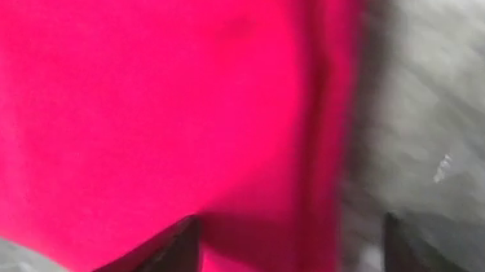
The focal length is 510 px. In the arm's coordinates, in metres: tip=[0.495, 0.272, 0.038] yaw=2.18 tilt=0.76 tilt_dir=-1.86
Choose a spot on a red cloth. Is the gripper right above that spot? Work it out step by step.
Red cloth: pixel (120, 35)
Spot straight below the gripper: (289, 228)
Offset right in the image ≈ -0.053 m
Offset up in the image ≈ 0.054 m
Image right, in the arm's axes = (cos(yaw), sin(yaw)) = (cos(2.18), sin(2.18)) = (-0.572, 0.820)
Image up, in the arm's axes = (-sin(yaw), cos(yaw)) = (-0.820, -0.572)
Move = offset right × image right + offset up × image up = -0.053 × (-0.572, 0.820) + 0.054 × (-0.820, -0.572) = (-0.014, -0.074) m
Target = tip + move = (0.495, 0.272) + (-0.014, -0.074) = (0.481, 0.198) m
Length of the move = √((-0.014)² + (-0.074)²) = 0.075 m
Lined up (within 0.02 m)? 0.075 ≥ 0.02, so no
